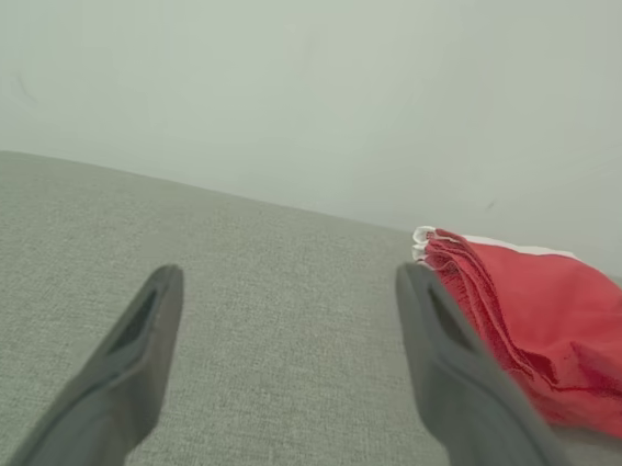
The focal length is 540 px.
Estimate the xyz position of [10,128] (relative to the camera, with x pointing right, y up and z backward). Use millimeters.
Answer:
(-367, 128, -629)

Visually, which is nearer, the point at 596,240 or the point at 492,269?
the point at 492,269

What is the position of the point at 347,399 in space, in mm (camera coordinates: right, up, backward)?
(19, -87, -271)

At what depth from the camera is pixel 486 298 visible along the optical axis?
1.003ft

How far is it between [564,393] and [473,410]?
0.224m

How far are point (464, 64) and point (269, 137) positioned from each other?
9.28 inches

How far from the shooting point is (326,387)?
27.5 centimetres

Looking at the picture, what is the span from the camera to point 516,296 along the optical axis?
31.7 centimetres

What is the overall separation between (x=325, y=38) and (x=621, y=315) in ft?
1.357

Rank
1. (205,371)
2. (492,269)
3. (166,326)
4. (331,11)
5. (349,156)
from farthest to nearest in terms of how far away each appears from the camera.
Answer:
(349,156) → (331,11) → (492,269) → (205,371) → (166,326)

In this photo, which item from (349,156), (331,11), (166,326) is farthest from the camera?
(349,156)

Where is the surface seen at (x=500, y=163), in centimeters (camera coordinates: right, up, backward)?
(23.0, 8.3, -65.3)

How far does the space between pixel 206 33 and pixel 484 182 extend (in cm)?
37.3

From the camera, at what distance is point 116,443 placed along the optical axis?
0.072m

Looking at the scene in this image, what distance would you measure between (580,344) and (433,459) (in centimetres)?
9.6

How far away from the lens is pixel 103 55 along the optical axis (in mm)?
599

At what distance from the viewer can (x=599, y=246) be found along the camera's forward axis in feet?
2.273

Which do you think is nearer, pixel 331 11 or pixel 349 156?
pixel 331 11

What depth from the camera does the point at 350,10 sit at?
0.585 m

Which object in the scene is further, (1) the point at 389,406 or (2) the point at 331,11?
(2) the point at 331,11

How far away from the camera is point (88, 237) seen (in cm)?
35.9

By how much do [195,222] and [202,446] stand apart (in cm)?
21.7

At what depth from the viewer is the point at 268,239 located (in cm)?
41.2
